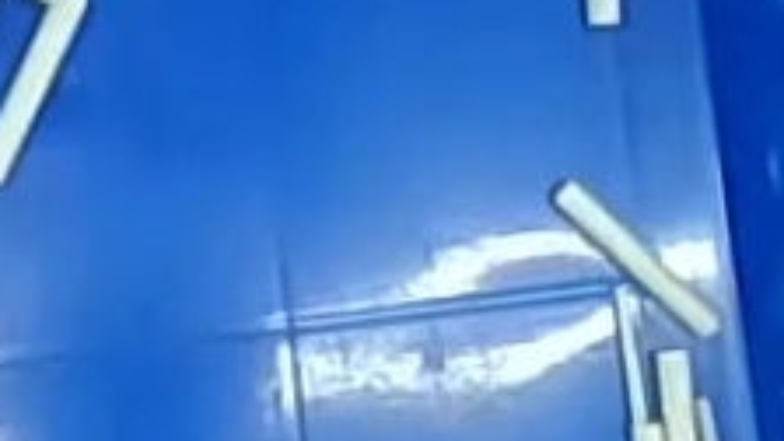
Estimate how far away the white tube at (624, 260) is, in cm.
32.6
